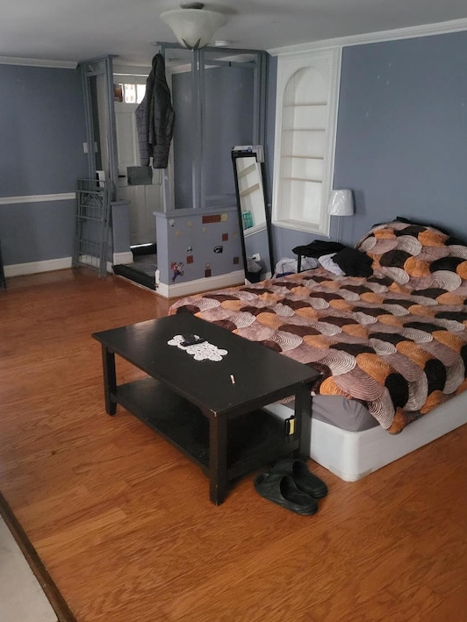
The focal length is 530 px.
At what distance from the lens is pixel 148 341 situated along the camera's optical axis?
9.01 ft

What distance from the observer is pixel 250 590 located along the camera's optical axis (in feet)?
6.11

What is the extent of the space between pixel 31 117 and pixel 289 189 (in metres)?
2.78

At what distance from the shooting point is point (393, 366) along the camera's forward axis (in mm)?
2473

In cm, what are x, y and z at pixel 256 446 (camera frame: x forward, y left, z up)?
(242, -10, -61)

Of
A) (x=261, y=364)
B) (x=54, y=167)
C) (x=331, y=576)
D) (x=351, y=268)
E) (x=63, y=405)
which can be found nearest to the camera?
(x=331, y=576)

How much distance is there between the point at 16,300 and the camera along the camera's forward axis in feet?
16.0

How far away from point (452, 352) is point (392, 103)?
87.7 inches

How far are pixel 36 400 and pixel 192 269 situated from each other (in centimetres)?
229

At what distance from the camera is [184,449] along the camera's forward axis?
2.37 metres

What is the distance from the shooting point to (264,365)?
2489 mm

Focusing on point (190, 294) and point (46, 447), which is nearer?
point (46, 447)

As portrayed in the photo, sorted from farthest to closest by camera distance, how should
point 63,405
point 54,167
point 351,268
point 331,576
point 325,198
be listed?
point 54,167, point 325,198, point 351,268, point 63,405, point 331,576

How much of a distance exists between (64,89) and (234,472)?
4.81 m

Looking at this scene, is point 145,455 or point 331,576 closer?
point 331,576

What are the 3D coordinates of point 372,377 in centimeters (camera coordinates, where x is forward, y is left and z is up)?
(239, -62, -30)

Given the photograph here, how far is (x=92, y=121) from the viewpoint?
5647 millimetres

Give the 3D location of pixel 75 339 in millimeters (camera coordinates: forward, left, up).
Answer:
(3994, 1195, -218)

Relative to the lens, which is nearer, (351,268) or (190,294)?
(351,268)

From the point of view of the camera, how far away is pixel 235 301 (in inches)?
131

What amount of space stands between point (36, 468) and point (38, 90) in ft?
14.2

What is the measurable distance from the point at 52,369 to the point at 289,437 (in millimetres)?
1796

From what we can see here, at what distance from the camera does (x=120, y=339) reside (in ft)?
9.05
